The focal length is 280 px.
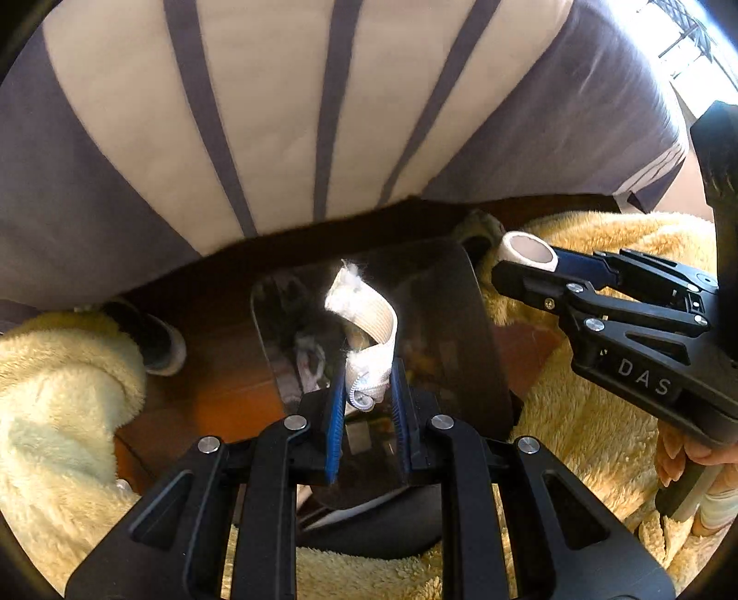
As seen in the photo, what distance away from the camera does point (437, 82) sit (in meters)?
0.100

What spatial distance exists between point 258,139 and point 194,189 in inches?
1.72

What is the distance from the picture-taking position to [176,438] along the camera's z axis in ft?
1.141

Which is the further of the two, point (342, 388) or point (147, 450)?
point (147, 450)

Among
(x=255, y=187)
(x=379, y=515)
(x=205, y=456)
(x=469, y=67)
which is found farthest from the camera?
(x=379, y=515)

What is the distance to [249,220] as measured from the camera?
171 millimetres

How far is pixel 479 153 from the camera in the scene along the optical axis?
0.571 feet

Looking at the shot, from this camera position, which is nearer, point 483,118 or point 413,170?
point 483,118

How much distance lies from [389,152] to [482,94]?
6.5 centimetres

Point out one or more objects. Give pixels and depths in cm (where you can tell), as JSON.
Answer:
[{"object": "dark bin", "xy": [466, 332]}, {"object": "frayed bandage strip", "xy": [366, 317], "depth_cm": 12.6}]

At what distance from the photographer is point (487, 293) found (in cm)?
35.4

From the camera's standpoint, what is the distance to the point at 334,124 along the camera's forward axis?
115 millimetres

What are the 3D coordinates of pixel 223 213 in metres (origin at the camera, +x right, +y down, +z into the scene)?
(-0.089, -0.051, 0.151)

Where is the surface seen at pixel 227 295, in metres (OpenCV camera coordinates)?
(-0.216, -0.004, 0.393)

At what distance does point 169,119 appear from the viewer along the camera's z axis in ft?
0.232

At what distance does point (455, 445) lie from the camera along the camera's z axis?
6.2cm

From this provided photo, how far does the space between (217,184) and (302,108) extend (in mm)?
60

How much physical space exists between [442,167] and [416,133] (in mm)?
55
